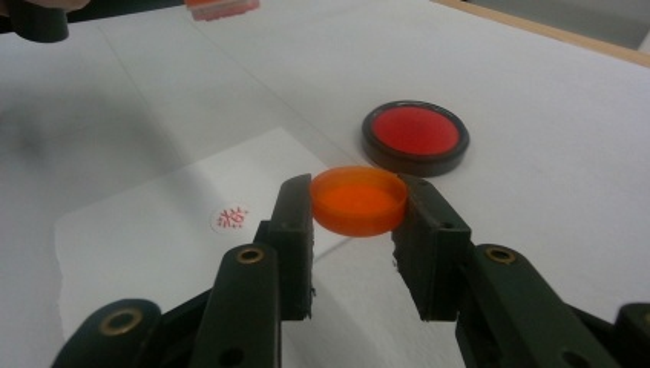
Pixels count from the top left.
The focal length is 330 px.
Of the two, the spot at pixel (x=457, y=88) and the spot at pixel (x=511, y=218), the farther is the spot at pixel (x=457, y=88).
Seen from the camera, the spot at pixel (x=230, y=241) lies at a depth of 7 inches.
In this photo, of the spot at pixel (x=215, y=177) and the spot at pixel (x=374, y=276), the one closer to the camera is the spot at pixel (x=374, y=276).
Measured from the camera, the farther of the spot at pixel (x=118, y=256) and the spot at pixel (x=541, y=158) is the spot at pixel (x=541, y=158).
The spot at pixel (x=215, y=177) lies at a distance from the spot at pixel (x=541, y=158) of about 8 inches.
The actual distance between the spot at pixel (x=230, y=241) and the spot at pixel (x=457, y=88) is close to 9 inches.
